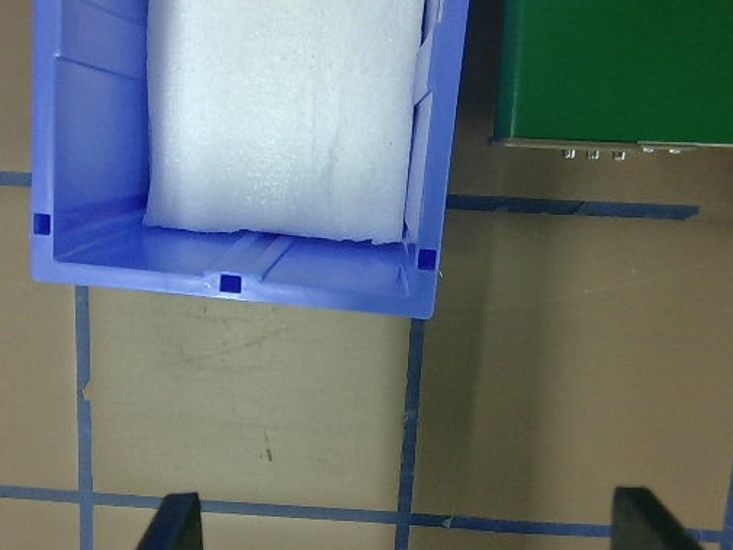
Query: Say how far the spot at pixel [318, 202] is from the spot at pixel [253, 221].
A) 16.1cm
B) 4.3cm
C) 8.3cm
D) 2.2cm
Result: B)
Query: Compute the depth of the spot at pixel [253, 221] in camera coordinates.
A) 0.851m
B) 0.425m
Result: B)
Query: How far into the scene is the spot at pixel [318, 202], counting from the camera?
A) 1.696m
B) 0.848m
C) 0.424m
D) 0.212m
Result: C)
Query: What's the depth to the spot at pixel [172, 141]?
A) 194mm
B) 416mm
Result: B)
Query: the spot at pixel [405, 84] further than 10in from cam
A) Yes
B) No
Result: A)
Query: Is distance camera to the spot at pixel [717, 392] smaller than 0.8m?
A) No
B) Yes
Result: B)
